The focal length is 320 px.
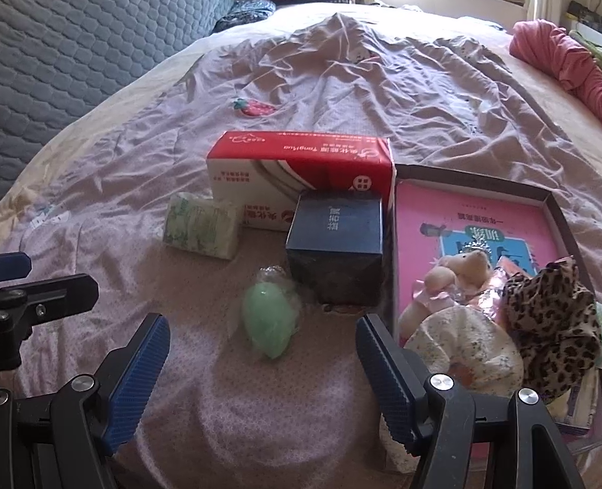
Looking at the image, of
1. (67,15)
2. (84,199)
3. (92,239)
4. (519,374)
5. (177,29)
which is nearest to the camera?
(519,374)

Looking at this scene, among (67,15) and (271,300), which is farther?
(67,15)

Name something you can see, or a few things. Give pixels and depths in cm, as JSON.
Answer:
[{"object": "pink book cover", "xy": [474, 216], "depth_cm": 32.5}, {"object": "dark blue box", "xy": [337, 242], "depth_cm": 24.0}]

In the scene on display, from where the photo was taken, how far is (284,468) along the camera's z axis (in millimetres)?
185

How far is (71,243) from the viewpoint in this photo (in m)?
0.311

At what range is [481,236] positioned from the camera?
1.007 ft

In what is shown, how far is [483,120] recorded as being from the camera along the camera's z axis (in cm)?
48.2

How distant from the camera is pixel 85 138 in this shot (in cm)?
48.5

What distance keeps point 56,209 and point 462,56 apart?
0.925m

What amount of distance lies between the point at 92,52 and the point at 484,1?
303.8 cm

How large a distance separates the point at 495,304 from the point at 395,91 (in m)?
0.475

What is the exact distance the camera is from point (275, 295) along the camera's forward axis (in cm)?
24.5

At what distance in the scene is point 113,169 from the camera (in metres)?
0.403

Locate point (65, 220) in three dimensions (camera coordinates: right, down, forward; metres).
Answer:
(-0.318, -0.031, 0.348)

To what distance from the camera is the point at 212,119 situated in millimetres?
489

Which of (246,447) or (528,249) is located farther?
(528,249)

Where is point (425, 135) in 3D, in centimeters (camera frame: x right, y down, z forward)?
(19.5, -16.3, 44.6)

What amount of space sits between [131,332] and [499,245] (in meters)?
0.376
